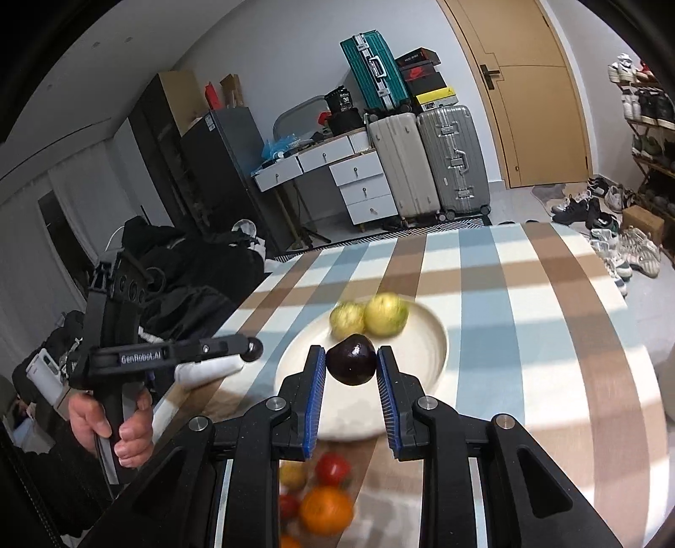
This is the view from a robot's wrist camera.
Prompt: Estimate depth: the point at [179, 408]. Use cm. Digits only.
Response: 32.0

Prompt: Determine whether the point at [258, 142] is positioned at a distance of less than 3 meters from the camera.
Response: Yes.

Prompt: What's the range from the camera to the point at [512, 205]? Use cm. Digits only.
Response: 146.3

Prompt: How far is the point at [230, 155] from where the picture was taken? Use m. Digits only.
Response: 1.696

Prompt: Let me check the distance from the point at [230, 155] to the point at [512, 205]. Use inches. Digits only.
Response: 84.2

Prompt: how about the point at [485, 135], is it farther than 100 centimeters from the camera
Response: Yes.

